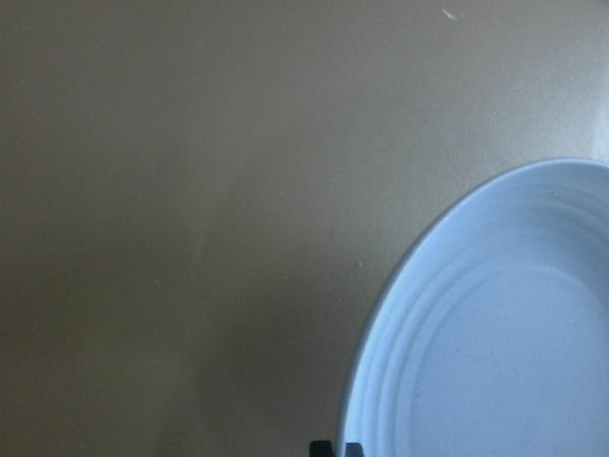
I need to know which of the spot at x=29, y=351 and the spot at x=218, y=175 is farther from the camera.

the spot at x=218, y=175

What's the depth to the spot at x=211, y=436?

19.5 cm

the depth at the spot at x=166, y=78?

18.8 cm

